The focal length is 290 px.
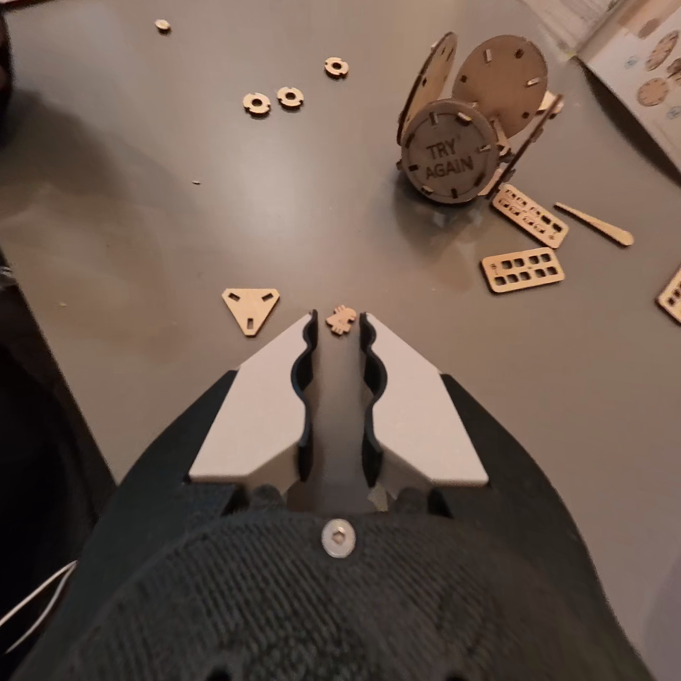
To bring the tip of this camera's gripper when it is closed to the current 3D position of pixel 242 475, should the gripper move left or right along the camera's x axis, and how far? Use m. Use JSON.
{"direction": "left", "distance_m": 0.022}

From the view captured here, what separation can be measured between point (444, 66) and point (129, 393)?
9.44 inches

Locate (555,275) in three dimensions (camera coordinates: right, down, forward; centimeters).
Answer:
(14.0, -4.2, 18.5)

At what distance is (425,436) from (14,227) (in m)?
0.225

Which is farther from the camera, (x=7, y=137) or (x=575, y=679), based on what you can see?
(x=7, y=137)

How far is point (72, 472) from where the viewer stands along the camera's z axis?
18.1 cm

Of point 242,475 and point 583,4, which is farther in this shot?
point 583,4

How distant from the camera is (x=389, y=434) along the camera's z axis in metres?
0.073

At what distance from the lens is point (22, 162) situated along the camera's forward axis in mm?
161

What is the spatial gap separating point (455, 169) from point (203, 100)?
0.171m

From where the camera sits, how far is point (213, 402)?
82 millimetres

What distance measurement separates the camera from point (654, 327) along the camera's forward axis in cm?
18.9

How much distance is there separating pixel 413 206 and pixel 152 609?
8.27 inches

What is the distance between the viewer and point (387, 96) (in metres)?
0.213

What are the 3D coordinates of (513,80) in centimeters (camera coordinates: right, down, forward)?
(9.8, -14.7, 16.2)

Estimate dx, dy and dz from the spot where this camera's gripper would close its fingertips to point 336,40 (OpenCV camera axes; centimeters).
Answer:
(-0.3, -21.8, 6.9)

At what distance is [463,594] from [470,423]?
0.131ft

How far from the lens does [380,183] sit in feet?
0.628

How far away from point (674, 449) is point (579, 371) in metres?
0.068

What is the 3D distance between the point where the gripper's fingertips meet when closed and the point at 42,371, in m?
0.210

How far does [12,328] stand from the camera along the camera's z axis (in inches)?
7.67

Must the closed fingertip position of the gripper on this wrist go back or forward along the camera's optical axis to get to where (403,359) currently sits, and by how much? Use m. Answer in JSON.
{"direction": "back", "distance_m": 0.053}

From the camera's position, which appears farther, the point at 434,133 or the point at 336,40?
the point at 336,40

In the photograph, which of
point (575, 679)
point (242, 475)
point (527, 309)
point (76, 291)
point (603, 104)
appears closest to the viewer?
point (575, 679)

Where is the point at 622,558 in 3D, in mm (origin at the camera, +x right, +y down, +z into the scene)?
(145, 112, 147)

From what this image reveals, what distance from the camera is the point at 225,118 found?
0.188m

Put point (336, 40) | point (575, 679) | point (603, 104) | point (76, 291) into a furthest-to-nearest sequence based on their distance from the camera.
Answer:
1. point (603, 104)
2. point (336, 40)
3. point (76, 291)
4. point (575, 679)
